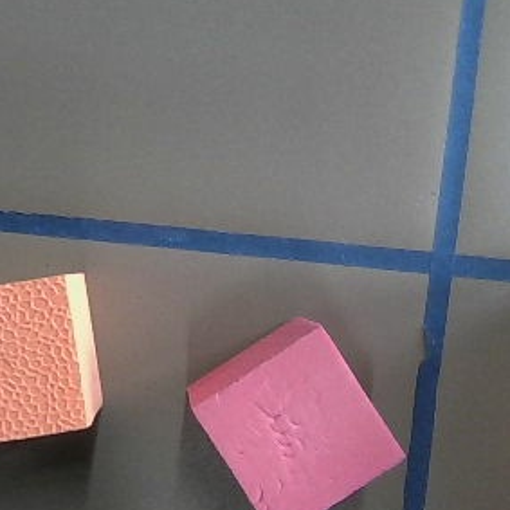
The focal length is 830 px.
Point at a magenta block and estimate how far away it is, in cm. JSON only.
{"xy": [283, 409], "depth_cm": 32.0}
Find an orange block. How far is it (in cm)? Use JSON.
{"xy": [8, 350], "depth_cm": 31.9}
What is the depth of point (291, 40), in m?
0.371
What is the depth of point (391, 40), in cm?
37.0
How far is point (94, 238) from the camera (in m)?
0.377
